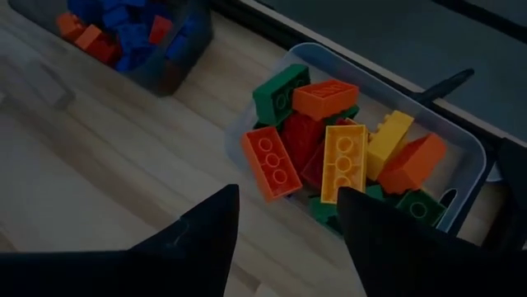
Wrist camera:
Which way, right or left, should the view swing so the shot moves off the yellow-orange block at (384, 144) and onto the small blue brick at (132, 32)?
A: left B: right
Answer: A
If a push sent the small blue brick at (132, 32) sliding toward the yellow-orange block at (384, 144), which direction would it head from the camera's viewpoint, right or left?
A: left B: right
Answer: B
